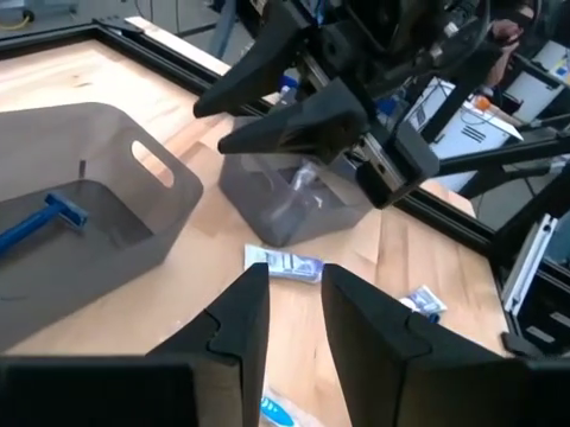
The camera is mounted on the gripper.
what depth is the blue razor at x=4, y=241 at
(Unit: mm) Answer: About 265 millimeters.
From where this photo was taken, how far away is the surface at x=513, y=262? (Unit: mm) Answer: About 599 millimeters.
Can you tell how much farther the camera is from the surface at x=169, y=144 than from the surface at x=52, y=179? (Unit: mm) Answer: About 138 millimeters.
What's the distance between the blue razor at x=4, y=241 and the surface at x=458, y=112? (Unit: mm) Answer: About 1928 millimeters.
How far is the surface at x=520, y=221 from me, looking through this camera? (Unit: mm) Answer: About 590 millimeters.
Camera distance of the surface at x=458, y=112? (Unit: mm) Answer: About 1833 millimeters.
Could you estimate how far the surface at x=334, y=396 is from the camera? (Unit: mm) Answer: About 317 millimeters.
